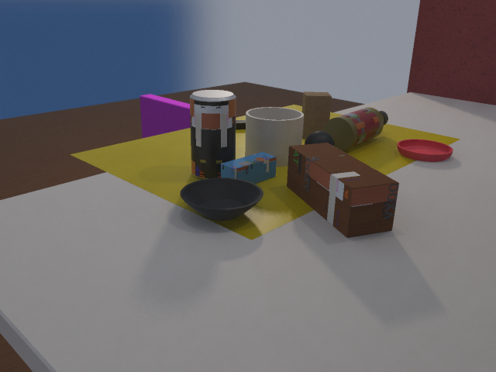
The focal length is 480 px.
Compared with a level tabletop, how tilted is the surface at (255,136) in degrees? About 90°
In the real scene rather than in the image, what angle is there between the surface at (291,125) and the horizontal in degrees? About 90°
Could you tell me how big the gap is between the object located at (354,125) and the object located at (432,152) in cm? About 5 cm
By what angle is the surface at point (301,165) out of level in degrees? About 90°
